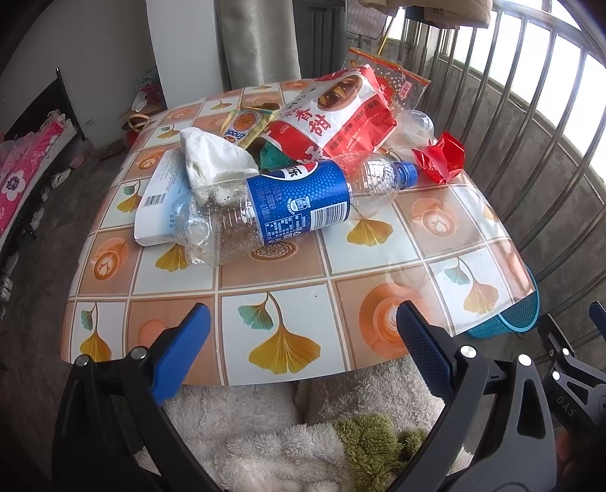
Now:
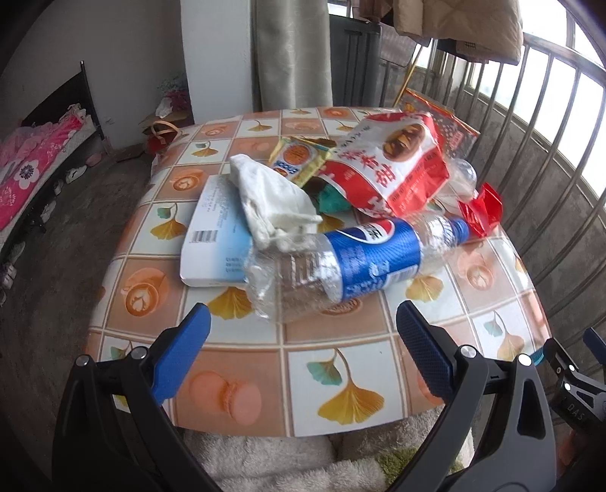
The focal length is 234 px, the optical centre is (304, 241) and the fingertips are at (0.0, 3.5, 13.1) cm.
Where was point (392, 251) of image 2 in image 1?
[313, 187]
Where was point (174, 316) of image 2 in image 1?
[131, 273]
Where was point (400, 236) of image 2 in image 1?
[322, 173]
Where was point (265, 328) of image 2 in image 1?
[203, 276]
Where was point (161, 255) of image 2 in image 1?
[124, 225]
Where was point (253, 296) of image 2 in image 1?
[185, 242]
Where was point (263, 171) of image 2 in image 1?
[208, 138]
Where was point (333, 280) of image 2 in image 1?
[255, 220]
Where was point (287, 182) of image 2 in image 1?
[232, 146]
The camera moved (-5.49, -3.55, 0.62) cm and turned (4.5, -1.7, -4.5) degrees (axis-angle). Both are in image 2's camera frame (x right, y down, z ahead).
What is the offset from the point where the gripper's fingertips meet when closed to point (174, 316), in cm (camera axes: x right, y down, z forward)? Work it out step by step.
In image 1: (131, 273)
Lens distortion: too large to triangulate
Depth by eye ≈ 18.8 cm
Right of the camera ≈ -12.3 cm
Down from the camera ≈ 7.1 cm
From the fingertips = (right, down, depth) − fingertips = (-12.3, 7.1, 18.8) − (0.0, 3.5, 13.1) = (-12.3, 3.6, 5.7) cm
If I closed now, would that point be between the fingertips? no
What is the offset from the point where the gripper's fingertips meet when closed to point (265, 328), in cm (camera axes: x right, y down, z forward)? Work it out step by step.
In image 1: (203, 276)
Lens distortion: too large to triangulate
Depth by eye ≈ 19.0 cm
Right of the camera ≈ -3.4 cm
Down from the camera ≈ 7.5 cm
From the fingertips = (right, down, depth) − fingertips = (-3.4, 7.5, 19.0) − (0.0, 3.5, 13.1) = (-3.4, 4.0, 5.9) cm
If I closed now, would that point be between the fingertips? no
